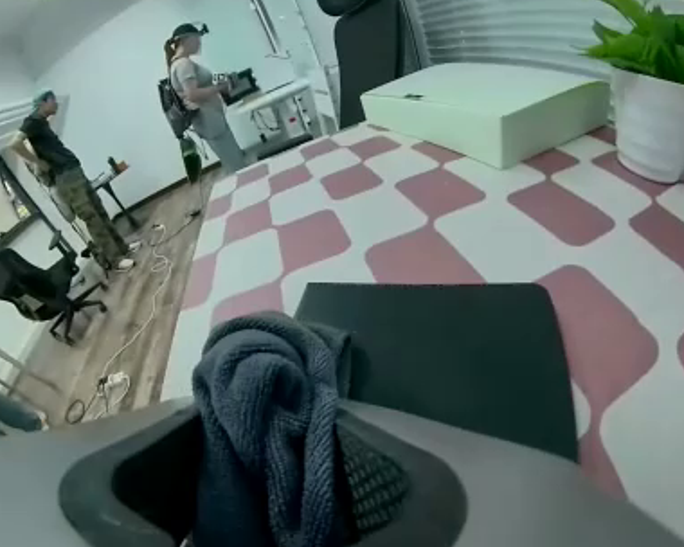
Which would the camera see as farther away: the white box at pixel x=492, y=108 or the black notebook at pixel x=456, y=360?
Depth comparison of the white box at pixel x=492, y=108 and the black notebook at pixel x=456, y=360: the farther is the white box.

What's the depth to the bunched grey cloth at pixel x=276, y=385?
The estimated depth of the bunched grey cloth at pixel x=276, y=385 from the camera is 82 mm.

Tell me how far into the scene the spot at x=407, y=297 sits, measured from the camera.
The scene depth at the spot at x=407, y=297 is 167 mm.

From where the camera sits, does the spot at x=450, y=65 lie nearer than the spot at x=153, y=328?
Yes.

In this picture, how far from the camera is the spot at x=508, y=216?
The spot at x=508, y=216 has a depth from the camera of 220 mm.

